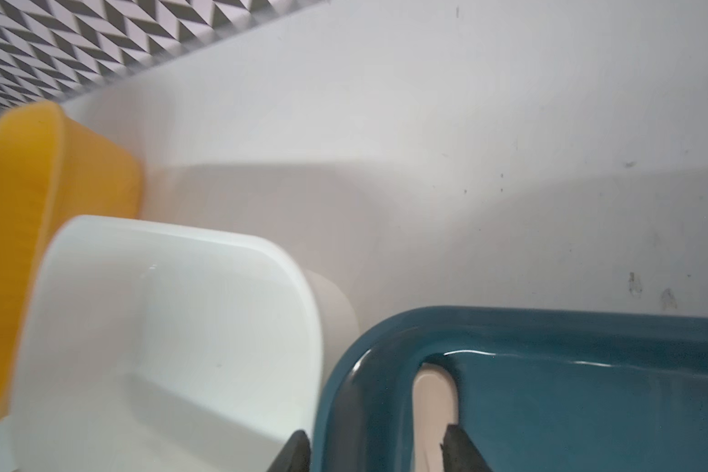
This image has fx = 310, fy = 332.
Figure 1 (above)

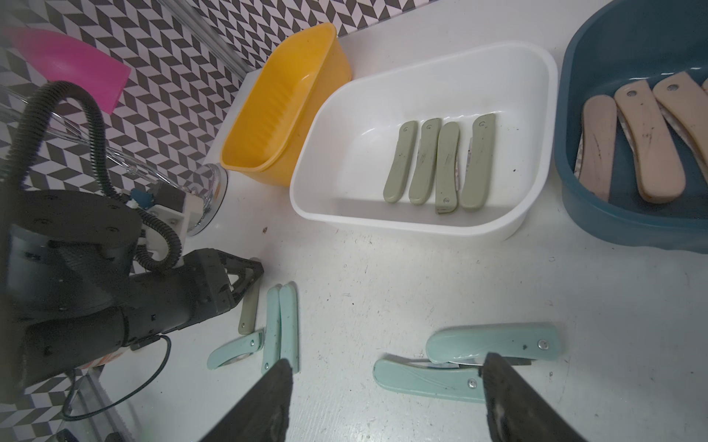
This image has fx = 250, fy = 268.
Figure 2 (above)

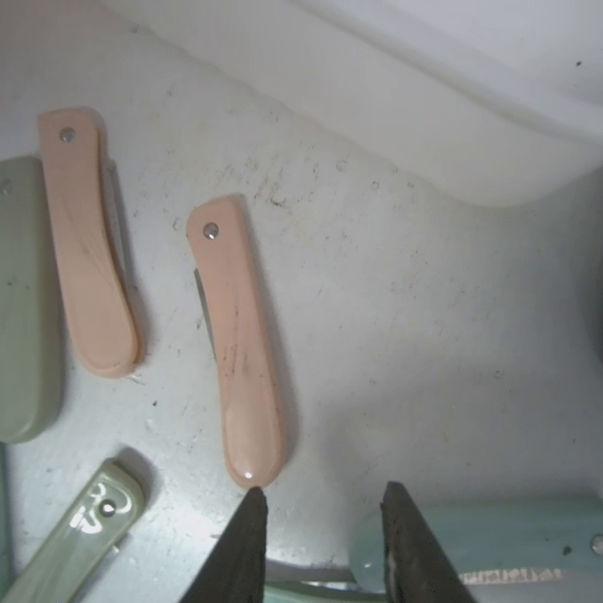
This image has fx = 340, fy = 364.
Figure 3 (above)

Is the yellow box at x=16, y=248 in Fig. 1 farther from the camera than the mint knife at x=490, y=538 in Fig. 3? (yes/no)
yes
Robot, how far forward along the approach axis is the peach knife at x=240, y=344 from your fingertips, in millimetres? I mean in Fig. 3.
47
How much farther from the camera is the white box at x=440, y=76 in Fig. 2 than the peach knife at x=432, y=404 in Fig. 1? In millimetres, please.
111
